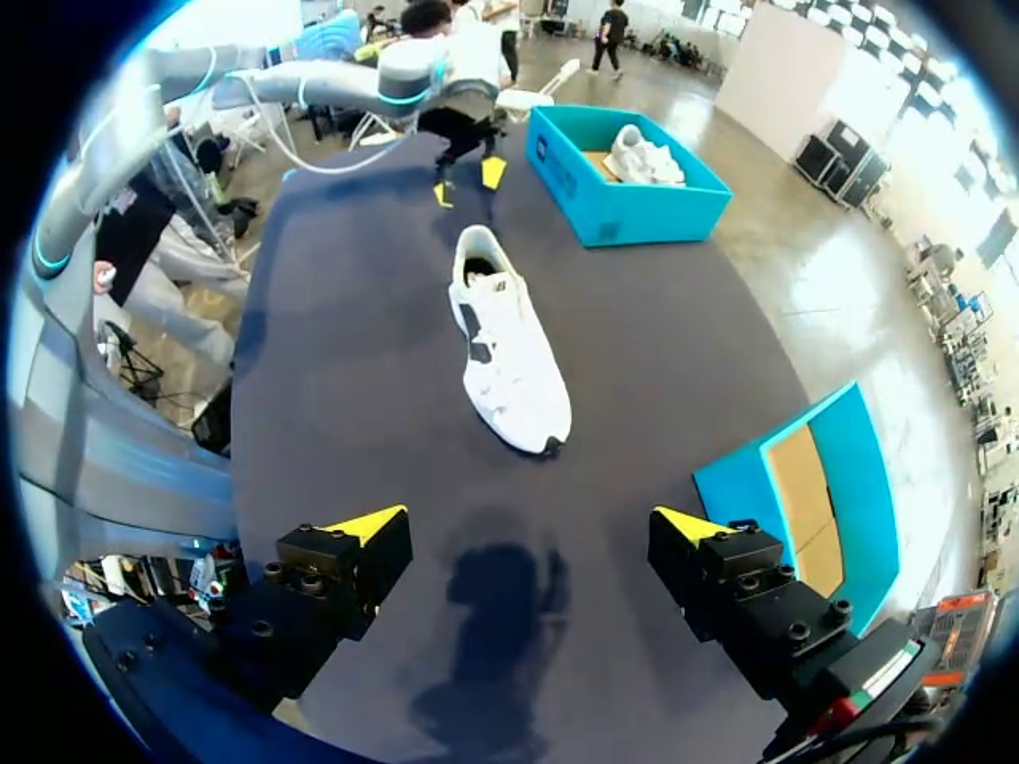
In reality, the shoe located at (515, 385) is 9.3 centimeters wide.
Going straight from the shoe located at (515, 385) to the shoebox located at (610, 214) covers 33.7 centimeters.
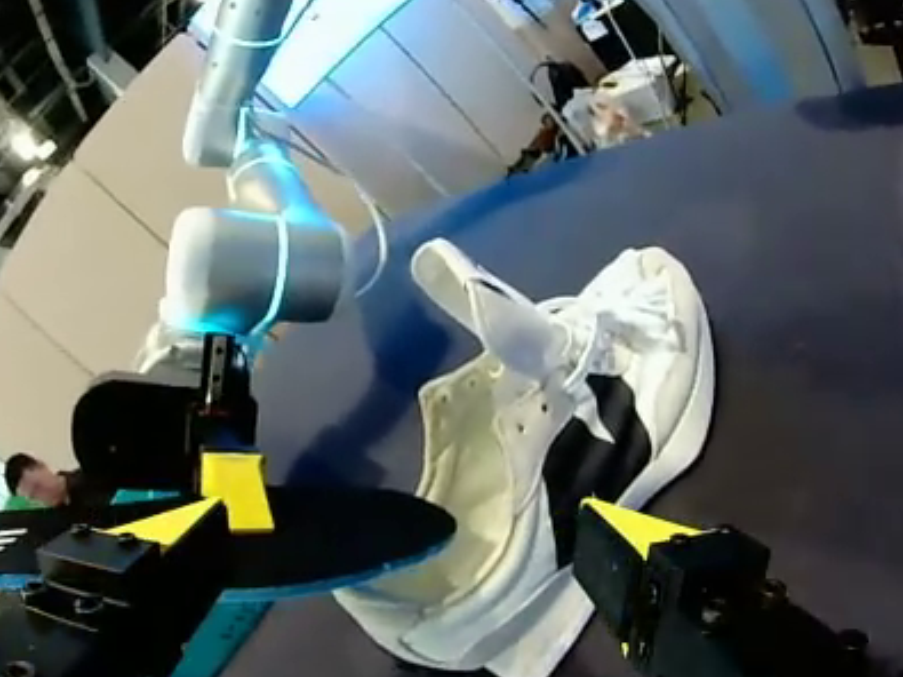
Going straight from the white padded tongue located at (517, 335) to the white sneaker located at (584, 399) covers 5.6 centimeters.
